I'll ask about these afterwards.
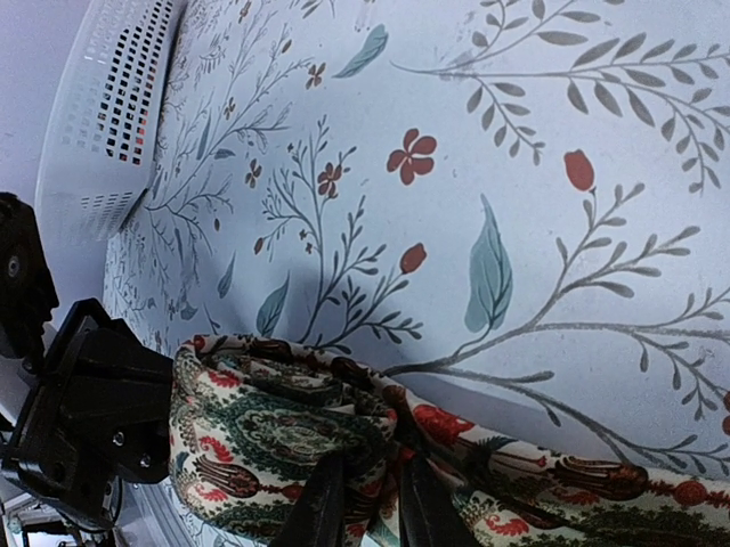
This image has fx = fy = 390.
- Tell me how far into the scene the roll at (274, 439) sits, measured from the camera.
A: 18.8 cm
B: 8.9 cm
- B
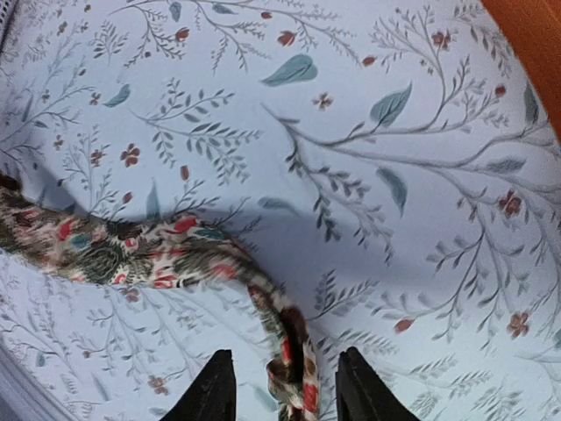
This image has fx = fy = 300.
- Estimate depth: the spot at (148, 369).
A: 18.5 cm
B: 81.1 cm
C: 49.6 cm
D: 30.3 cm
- A
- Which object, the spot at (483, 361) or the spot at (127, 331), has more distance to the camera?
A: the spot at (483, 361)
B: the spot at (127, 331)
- B
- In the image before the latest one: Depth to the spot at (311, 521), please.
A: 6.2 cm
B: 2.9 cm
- A
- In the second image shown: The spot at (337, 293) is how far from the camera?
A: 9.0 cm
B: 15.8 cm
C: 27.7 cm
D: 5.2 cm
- B
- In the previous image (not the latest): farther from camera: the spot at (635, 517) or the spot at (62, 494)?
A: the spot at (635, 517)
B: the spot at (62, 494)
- B
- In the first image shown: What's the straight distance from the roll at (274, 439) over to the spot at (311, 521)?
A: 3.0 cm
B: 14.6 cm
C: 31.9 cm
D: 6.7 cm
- A
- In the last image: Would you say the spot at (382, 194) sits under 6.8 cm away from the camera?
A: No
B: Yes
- A
